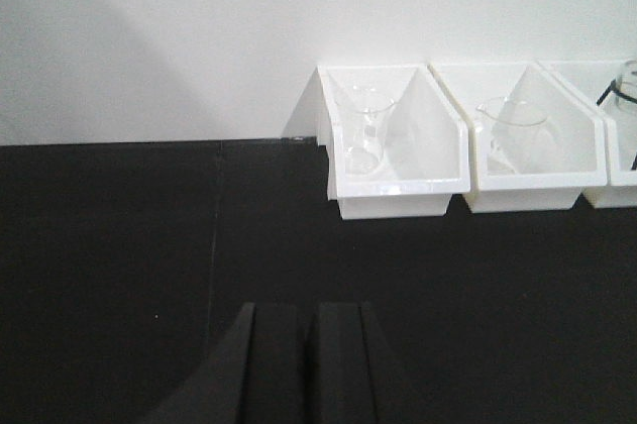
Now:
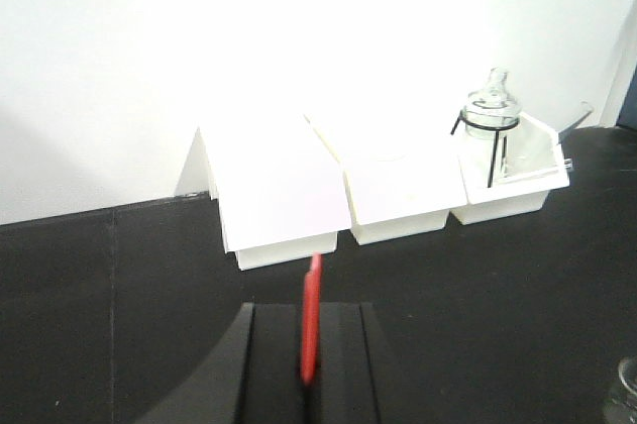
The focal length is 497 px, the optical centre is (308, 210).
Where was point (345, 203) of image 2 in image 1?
[466, 164]
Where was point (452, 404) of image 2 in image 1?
[566, 397]
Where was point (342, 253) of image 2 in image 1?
[452, 219]
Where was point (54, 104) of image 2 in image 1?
[180, 27]
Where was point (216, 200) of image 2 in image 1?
[324, 147]
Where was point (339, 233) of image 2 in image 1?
[453, 197]
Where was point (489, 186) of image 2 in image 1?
[634, 168]
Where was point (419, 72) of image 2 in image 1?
[568, 31]
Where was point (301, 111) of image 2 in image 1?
[426, 62]
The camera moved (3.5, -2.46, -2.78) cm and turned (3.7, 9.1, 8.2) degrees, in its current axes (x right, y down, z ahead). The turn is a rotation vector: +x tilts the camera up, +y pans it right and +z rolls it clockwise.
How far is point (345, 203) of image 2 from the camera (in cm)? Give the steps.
In image 1: (466, 164)
Lens distortion: small
With the camera's turn undone = (466, 164) rotated by (-3.7, -9.1, -8.2) degrees = (377, 182)
Shift in x = 377 - 345 = 32 px
Pixels from centre = 377 - 308 = 69 px
Depth = (focal length * move right - pixels from centre * move ahead) / shift = (497 * 3.5 - 69 * (-2.78)) / 32 = (1739.5 - (-191.82)) / 32 = 1931.32 / 32 = 60.4 cm
